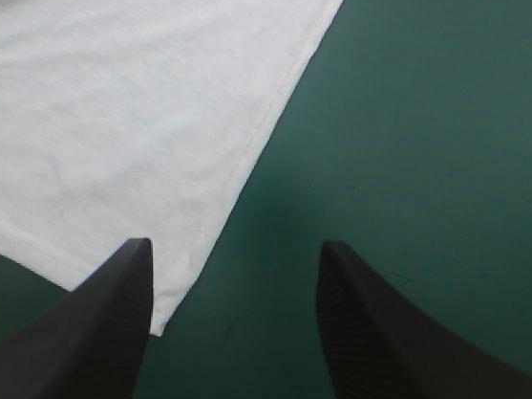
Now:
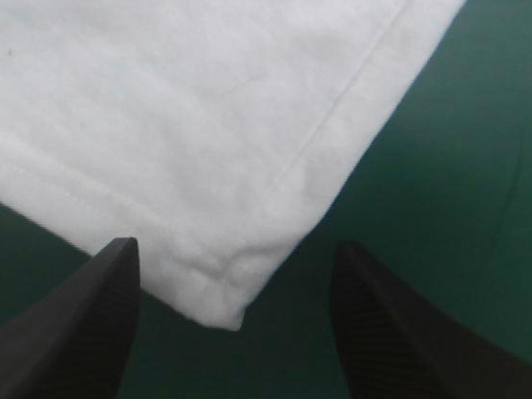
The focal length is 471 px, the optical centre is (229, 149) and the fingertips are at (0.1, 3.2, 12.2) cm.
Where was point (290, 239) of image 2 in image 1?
[184, 288]
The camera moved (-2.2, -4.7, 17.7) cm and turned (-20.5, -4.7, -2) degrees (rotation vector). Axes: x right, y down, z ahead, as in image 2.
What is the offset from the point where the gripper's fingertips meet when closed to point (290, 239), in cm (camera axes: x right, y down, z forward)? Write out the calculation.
In image 1: (184, 288)
Lens distortion: small
With the camera's turn undone = (184, 288) rotated by (20.5, 4.7, 2) degrees = (222, 114)
Disparity in y = 114 - 239 = -125 px
Pixels from centre = 114 - 149 = -35 px
Depth = (focal length · move down - pixels from centre · move ahead) / disparity = (471 · (-4.7) - (-35) · 17.7) / (-125) = (-2213.7 - (-619.5)) / (-125) = -1594.2 / (-125) = 12.8 cm
Right of the camera = (x - centre x) · depth / focal length = (290 - 229) · 12.8 / 471 = 1.7 cm
Down from the camera = (y - centre y) · depth / focal length = (239 - 149) · 12.8 / 471 = 2.4 cm
Offset = (right, down, depth) - fingertips = (1.7, 2.4, 12.8) - (0.1, 3.2, 12.2) = (1.6, -0.8, 0.6) cm
Between the fingers? maybe
